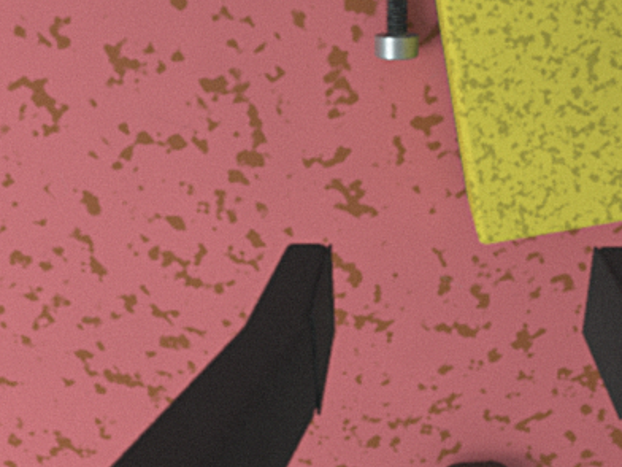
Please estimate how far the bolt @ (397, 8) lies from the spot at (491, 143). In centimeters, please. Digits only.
5.5

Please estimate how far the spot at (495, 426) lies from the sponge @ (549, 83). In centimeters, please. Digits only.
16.9

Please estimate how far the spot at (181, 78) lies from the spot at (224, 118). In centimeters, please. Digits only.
2.0

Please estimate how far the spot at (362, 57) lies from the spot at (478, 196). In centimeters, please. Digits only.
6.6

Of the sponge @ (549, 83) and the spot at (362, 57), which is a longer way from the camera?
spot at (362, 57)

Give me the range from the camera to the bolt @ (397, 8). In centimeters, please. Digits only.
20.8

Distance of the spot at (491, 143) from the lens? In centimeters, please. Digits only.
19.4

